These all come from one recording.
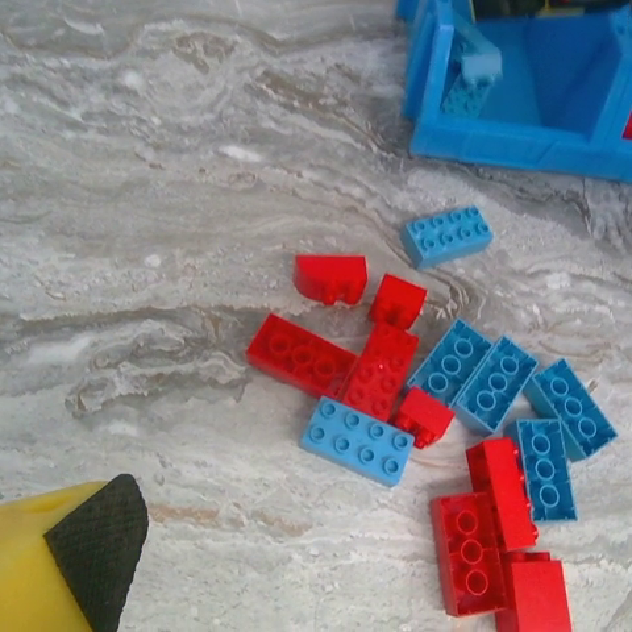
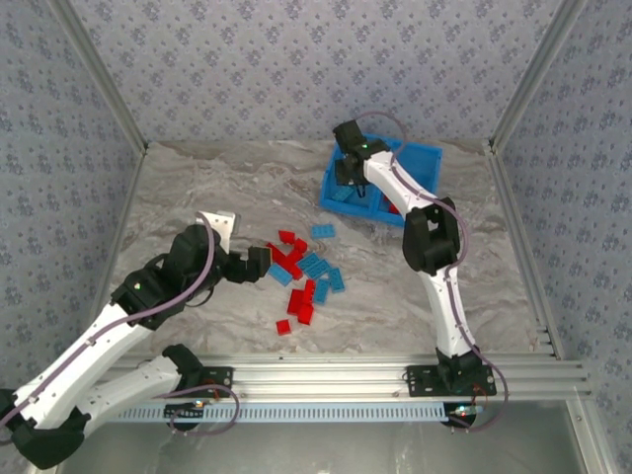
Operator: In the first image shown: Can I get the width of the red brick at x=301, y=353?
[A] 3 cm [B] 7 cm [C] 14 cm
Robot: [A] 3 cm
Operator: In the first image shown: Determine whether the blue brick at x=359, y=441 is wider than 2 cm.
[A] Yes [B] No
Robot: [A] Yes
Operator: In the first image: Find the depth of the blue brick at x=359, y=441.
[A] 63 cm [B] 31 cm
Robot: [B] 31 cm
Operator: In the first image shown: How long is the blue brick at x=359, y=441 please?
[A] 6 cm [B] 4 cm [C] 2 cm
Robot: [A] 6 cm
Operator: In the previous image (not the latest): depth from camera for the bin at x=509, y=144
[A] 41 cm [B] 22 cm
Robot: [A] 41 cm
